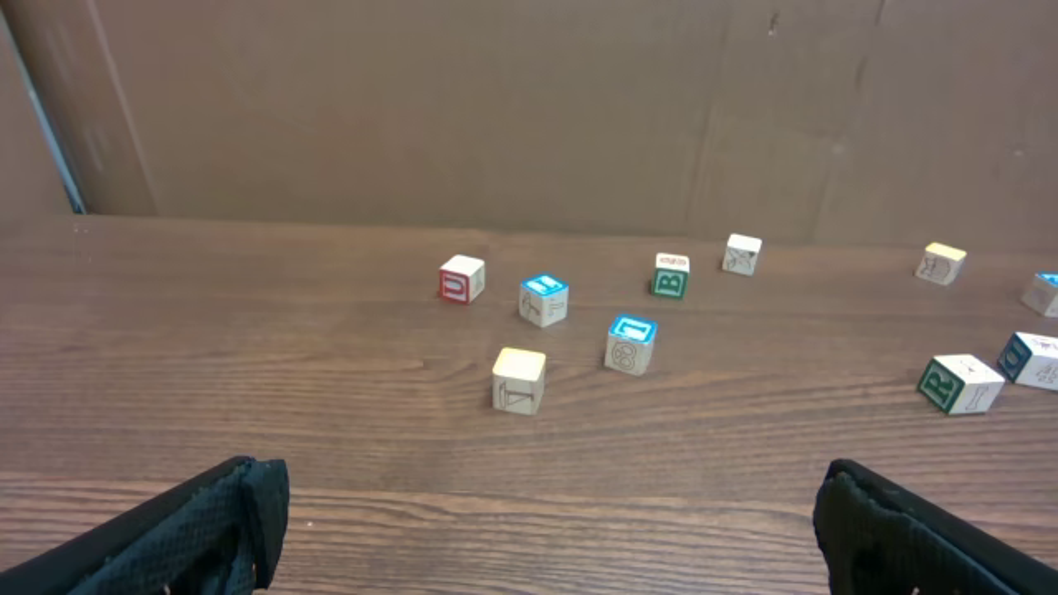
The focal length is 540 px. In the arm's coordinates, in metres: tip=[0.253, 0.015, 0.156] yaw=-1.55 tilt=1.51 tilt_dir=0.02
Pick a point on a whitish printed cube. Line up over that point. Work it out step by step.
Whitish printed cube: at (961, 382)
Spot straight below the gripper: below the picture
Error right in the picture: about 0.298 m
Error up in the picture: about 0.220 m
Picture right, in the arm's axes = (cos(yaw), sin(yaw)) = (cos(-1.55), sin(-1.55)) = (0.021, -1.000)
Picture up, in the arm's axes = (-sin(yaw), cos(yaw)) = (1.000, 0.021)
Move = error right * picture right + error up * picture up = 0.298 * (0.021, -1.000) + 0.220 * (1.000, 0.021) = (0.226, -0.293) m
Goal = tip + move = (0.253, 0.015) + (0.226, -0.293) = (0.479, -0.278) m
Length of the move = sqrt(0.226^2 + (-0.293)^2) = 0.370 m
Lined up to begin with (within 0.02 m)? 0.370 >= 0.02, so no
